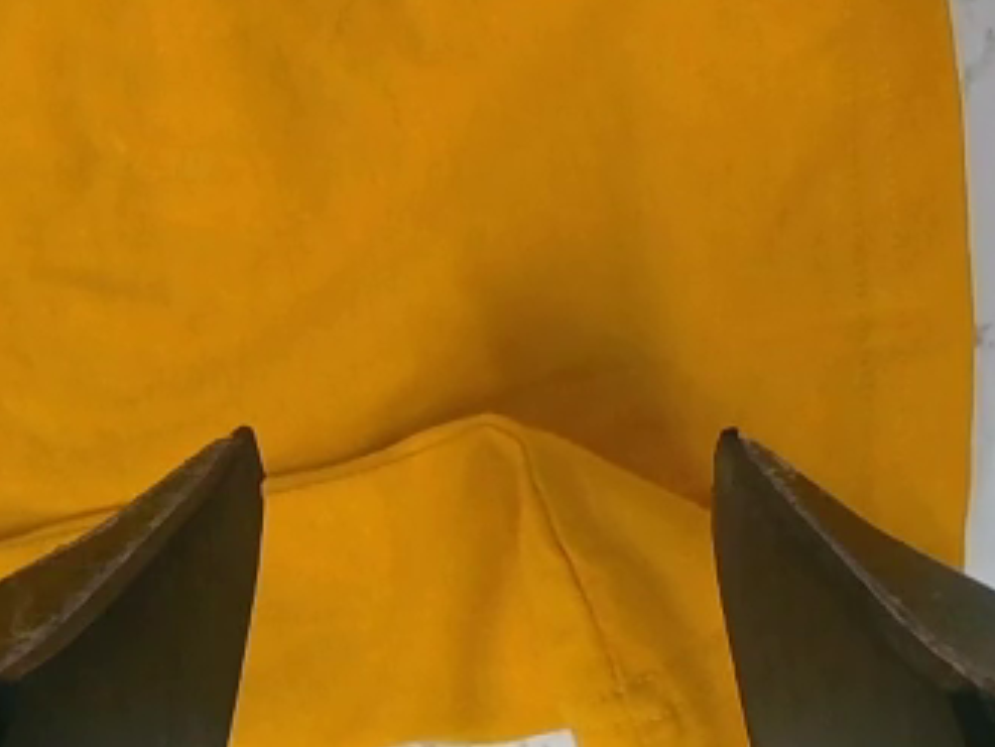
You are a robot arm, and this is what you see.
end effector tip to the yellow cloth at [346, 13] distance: 4.5 inches
